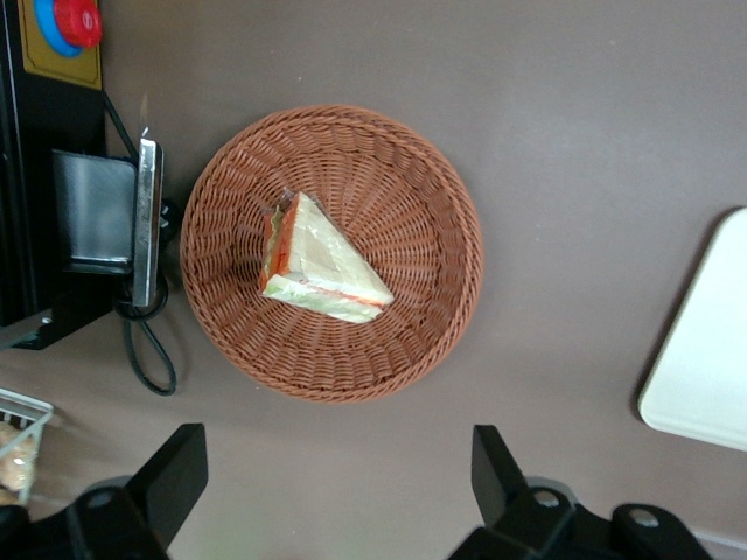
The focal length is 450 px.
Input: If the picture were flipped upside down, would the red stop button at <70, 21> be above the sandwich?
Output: No.
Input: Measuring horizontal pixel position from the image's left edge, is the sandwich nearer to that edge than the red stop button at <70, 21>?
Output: No.
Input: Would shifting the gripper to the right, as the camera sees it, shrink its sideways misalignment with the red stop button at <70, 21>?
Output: No.
